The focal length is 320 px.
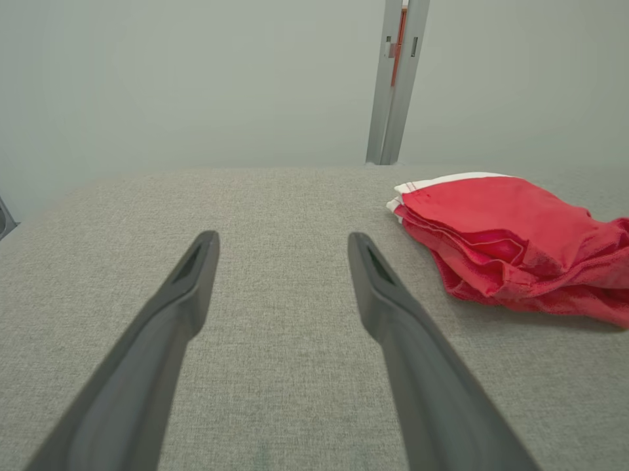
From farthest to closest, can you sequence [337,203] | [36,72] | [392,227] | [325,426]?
[36,72], [337,203], [392,227], [325,426]

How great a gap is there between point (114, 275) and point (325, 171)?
28.8cm

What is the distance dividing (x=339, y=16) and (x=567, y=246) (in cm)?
57.5

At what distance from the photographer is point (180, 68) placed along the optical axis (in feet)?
2.009

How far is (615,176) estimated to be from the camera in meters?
0.451

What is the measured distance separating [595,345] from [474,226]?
0.107 m

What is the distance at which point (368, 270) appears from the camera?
0.092 meters

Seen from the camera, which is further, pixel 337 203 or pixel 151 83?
pixel 151 83

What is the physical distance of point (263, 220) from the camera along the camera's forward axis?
32.3 cm

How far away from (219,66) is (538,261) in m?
0.639

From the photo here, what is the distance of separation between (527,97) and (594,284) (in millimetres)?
651

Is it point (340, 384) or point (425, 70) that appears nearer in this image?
point (340, 384)

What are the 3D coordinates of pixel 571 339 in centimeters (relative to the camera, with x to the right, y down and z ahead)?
(16.8, 6.8, 23.0)

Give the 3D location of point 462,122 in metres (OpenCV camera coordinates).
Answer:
(0.320, -0.248, 0.733)

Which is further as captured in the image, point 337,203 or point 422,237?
point 337,203

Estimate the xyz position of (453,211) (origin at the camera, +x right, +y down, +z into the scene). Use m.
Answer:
(0.110, -0.019, 0.271)

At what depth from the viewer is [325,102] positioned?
68.2 centimetres

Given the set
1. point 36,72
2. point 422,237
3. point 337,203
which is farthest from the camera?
point 36,72

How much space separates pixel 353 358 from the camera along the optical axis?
21.0 cm

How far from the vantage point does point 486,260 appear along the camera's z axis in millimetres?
216

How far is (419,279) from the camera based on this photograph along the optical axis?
0.265 meters

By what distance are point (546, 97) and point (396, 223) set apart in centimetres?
62.6

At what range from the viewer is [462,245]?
228mm
